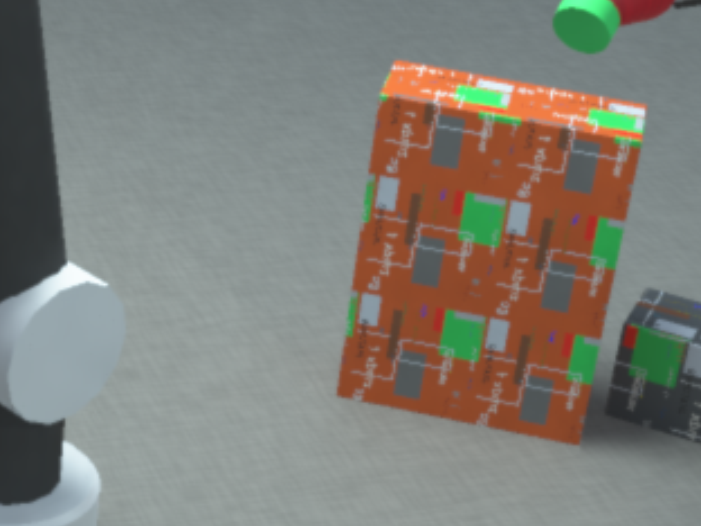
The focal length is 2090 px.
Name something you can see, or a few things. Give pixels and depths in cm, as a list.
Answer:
- box [488,250]: 128.9 cm

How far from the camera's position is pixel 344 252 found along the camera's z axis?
1.54 meters

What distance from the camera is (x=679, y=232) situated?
164.6cm

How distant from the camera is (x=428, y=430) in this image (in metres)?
1.33

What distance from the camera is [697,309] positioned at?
137.9cm

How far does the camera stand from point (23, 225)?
1.05 metres

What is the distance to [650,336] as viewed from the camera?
1343 mm

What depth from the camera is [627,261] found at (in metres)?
1.59
